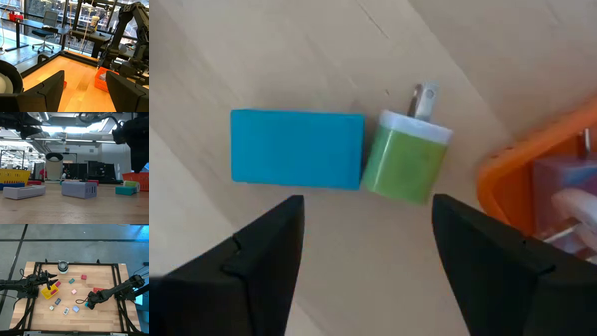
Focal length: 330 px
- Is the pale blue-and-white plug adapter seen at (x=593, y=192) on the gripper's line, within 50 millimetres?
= no
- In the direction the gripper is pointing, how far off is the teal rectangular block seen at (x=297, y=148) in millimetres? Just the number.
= 45
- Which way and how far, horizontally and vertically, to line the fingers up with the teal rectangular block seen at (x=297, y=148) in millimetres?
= left: 31; up: 5
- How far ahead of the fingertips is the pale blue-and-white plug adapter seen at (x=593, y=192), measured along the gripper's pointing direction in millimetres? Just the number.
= 6
